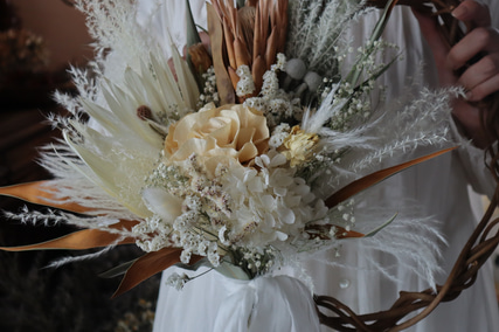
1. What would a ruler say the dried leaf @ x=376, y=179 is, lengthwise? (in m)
approximately 0.130 metres
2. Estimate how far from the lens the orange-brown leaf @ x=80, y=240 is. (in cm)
approximately 85.1 centimetres
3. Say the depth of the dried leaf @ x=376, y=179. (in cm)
approximately 86.4 centimetres
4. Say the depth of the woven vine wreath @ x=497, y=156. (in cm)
approximately 95.1 centimetres
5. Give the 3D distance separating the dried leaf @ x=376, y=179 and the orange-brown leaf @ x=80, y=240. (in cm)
approximately 27.2 centimetres
